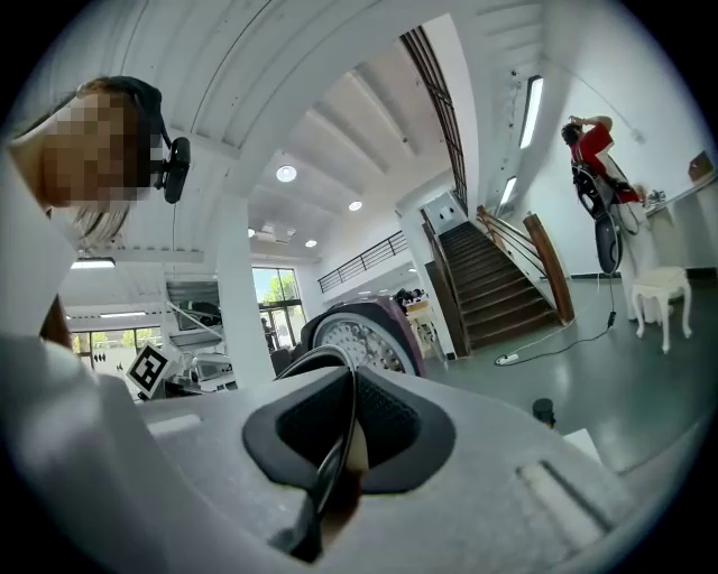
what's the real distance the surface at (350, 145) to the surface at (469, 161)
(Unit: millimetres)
They're about 3258 mm apart.
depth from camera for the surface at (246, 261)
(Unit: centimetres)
About 125.6 cm from the camera.
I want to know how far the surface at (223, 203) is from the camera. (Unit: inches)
49.8 in, roughly.
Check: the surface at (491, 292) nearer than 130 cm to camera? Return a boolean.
false
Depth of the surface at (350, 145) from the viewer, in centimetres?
It's 392.9 cm away.
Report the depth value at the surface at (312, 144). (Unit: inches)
I'd estimate 139.5 in.
